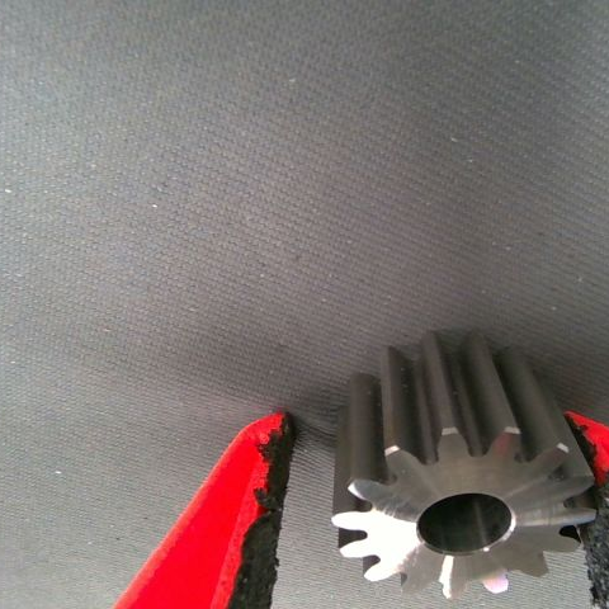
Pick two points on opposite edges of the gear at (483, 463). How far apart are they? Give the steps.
Real span ≈ 3.9 cm
Endpoints: (336, 468), (585, 461)
Span in pixels = √((585 - 336)² + (468 - 461)²) = 249 px
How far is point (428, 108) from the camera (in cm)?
6.8
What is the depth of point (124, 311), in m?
0.081
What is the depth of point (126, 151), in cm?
6.9
